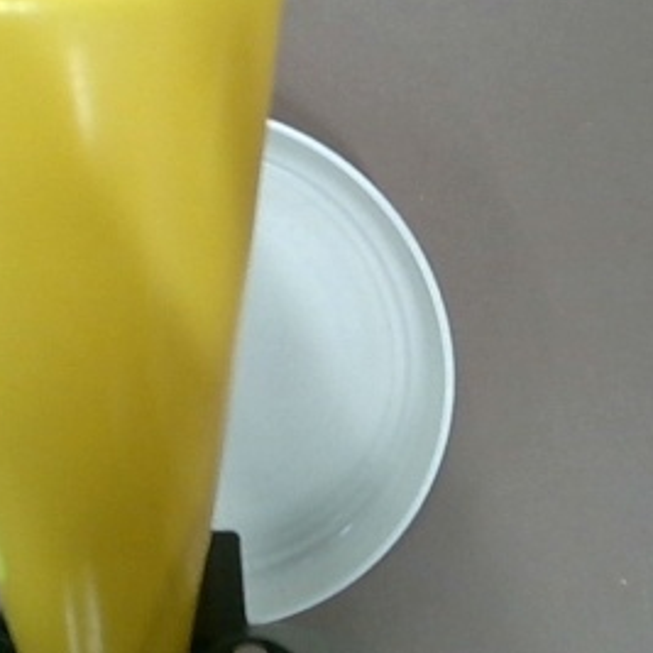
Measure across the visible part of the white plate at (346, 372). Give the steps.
Real size ~ 15.5 cm
Edges: (316, 602), (371, 183)
Size in pixels = sqrt((371 - 316)**2 + (602 - 183)**2) = 423 px
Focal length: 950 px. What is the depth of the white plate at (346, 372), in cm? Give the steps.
Distance = focal length * real size / size in pixels = 950 * 15.5 / 423 = 34.8 cm
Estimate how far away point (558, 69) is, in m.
0.33
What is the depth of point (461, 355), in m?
0.35
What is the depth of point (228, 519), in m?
0.37
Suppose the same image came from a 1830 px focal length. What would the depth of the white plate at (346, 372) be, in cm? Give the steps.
Distance = focal length * real size / size in pixels = 1830 * 15.5 / 423 = 67.1 cm
